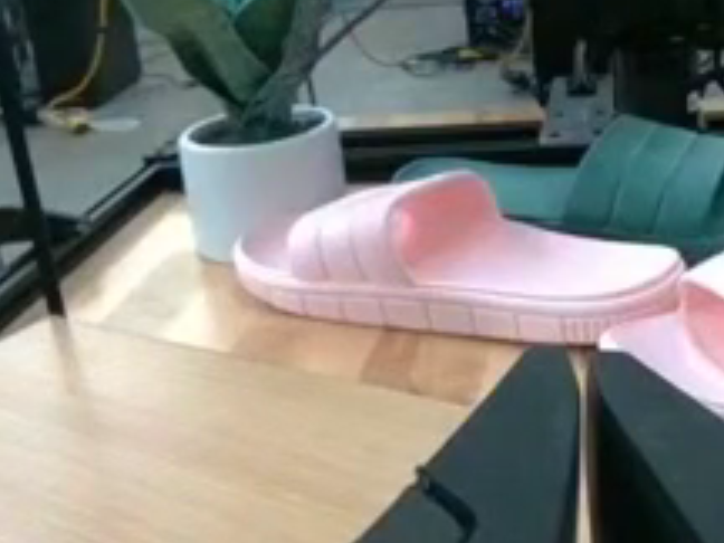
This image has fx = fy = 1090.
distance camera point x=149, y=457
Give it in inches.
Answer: 15.1 in.
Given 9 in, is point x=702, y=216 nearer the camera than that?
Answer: No.
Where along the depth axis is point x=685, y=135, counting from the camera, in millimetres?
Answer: 603 mm.
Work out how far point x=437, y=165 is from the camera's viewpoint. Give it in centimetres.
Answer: 70.5 cm.
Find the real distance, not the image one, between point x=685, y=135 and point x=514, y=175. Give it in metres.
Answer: 0.119 m.
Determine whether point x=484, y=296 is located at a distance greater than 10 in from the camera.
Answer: Yes.
